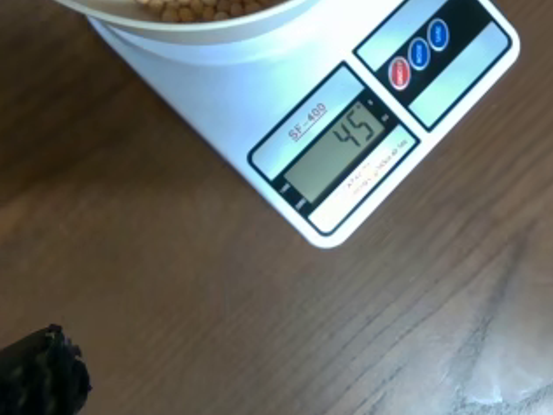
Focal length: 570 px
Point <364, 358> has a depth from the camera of 0.283 m.
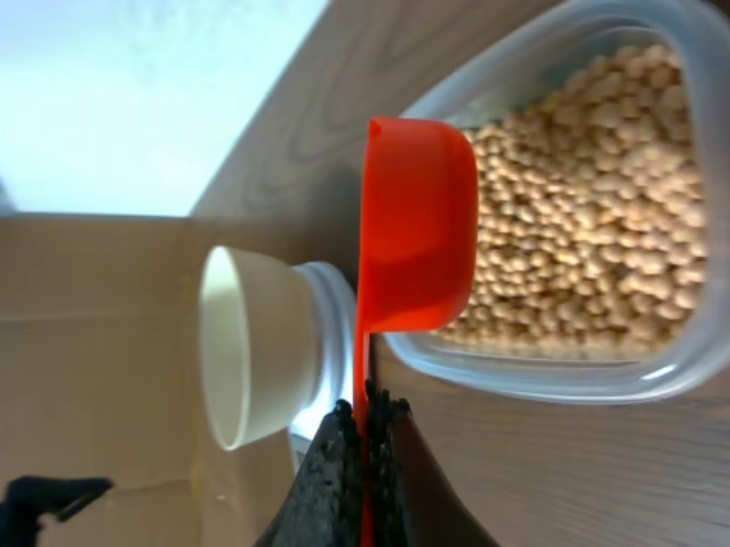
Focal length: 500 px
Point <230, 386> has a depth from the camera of 0.470 m.
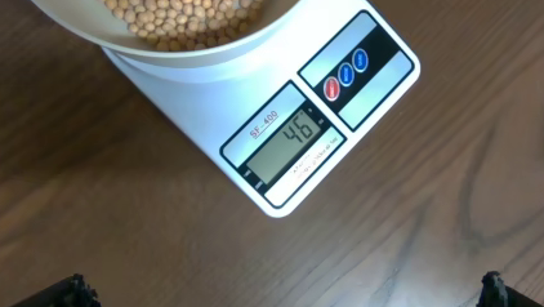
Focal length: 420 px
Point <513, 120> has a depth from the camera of 0.305 m.
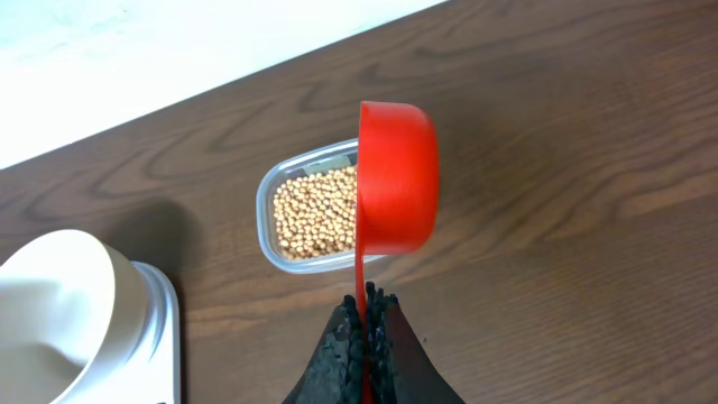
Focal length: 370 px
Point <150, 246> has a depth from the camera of 0.458 m.
